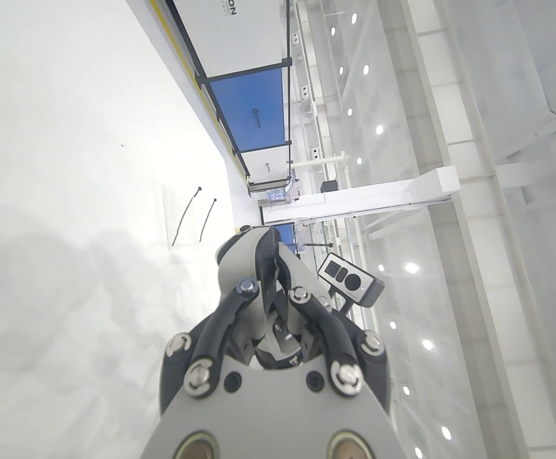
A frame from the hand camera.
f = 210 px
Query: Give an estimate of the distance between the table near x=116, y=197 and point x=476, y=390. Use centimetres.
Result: About 439.1 cm
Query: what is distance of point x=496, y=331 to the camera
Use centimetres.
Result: About 224.1 cm
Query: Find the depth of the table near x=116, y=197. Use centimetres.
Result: About 20.0 cm
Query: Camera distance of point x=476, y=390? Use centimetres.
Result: About 259.9 cm
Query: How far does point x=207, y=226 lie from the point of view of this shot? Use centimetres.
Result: About 43.1 cm
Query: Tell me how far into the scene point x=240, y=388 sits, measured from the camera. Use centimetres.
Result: About 5.8 cm
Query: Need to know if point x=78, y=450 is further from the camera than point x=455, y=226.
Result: Nope
